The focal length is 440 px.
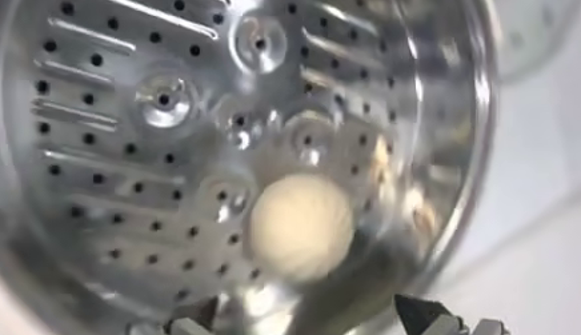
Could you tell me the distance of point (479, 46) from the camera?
276 millimetres

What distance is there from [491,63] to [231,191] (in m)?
0.185

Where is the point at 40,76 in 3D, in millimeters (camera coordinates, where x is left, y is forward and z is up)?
(143, 254, 51)

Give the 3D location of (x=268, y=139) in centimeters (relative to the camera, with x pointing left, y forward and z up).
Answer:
(1.5, 30.9, 1.9)

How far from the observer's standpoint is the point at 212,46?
28.8 centimetres

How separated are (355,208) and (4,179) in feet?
0.745

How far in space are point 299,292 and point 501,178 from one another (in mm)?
390

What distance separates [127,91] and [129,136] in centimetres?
2.8

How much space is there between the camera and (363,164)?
13.18 inches

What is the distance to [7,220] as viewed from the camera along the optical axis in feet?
0.751

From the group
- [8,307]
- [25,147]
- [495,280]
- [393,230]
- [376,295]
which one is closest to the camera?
[8,307]

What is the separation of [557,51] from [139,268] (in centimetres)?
57.4

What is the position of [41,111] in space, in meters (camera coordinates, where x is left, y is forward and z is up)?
(0.145, 0.256, 0.032)

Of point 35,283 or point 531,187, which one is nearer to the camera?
point 35,283

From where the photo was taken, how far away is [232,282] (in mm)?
313

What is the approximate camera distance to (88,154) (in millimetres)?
270

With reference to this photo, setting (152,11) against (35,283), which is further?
(152,11)

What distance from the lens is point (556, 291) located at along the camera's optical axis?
514mm

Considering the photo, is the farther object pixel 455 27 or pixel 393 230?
pixel 393 230

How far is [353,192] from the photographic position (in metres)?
0.333

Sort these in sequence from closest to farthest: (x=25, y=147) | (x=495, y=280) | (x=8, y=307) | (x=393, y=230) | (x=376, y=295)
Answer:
(x=8, y=307), (x=25, y=147), (x=376, y=295), (x=393, y=230), (x=495, y=280)

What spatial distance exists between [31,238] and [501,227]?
1.835 feet

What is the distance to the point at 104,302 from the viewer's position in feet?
0.877
